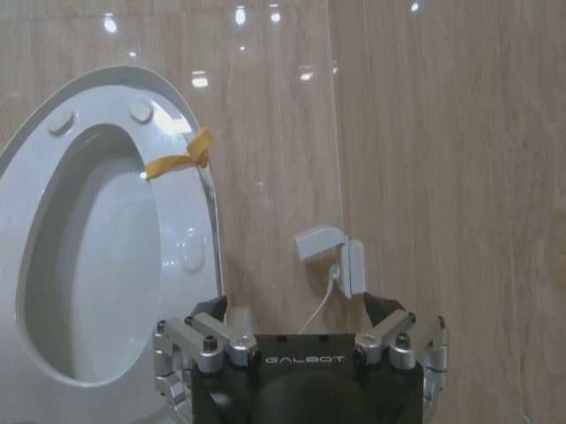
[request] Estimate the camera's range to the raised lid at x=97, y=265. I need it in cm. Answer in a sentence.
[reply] Judging by eye, the raised lid at x=97, y=265 is 47.6 centimetres from the camera.
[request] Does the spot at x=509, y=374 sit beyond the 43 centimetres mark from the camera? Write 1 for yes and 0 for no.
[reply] 0
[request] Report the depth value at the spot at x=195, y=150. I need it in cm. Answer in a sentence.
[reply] The spot at x=195, y=150 sits 44.5 centimetres from the camera.
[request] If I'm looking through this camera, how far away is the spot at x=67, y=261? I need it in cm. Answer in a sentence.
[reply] Looking through the camera, the spot at x=67, y=261 is about 46.1 centimetres away.
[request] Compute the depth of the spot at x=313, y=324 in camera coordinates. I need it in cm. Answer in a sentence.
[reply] From where the picture was taken, the spot at x=313, y=324 is about 72.0 centimetres away.
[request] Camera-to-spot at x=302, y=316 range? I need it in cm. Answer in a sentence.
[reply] The depth at the spot at x=302, y=316 is 74.2 centimetres.
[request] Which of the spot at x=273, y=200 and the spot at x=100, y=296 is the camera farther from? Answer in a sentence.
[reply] Depth comparison of the spot at x=273, y=200 and the spot at x=100, y=296: the farther is the spot at x=273, y=200.
